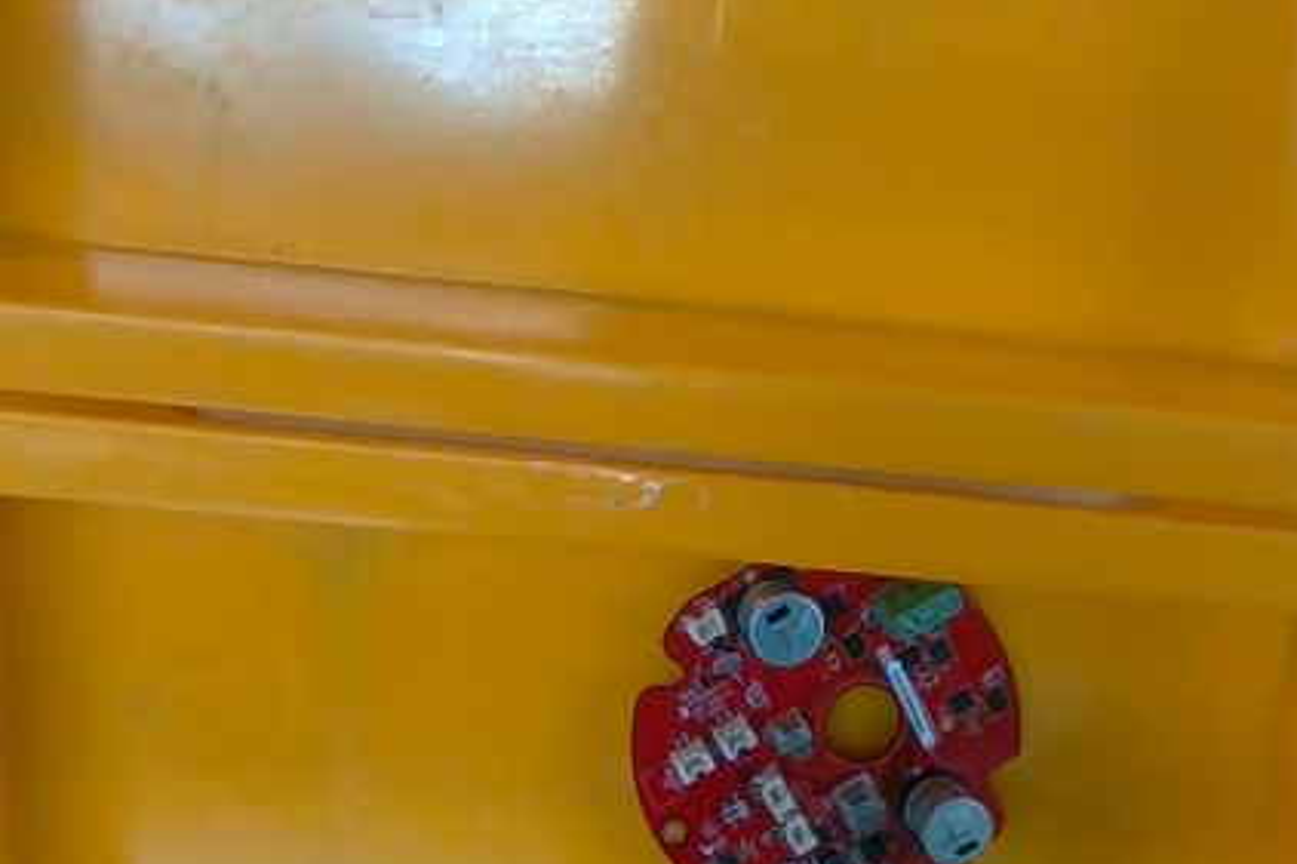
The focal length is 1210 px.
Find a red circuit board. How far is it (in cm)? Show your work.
Pixel: (960, 699)
Edges: (635, 731), (1003, 765)
Span in pixels = sqrt((1003 - 635)^2 + (765 - 731)^2) = 370 px
Real span ≈ 8.8 cm
Distance from the camera = focal length * real span / span in pixels = 1210 * 8.8 / 370 = 28.8 cm
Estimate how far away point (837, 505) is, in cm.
20.7
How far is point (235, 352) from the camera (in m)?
0.198
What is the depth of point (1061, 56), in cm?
25.0
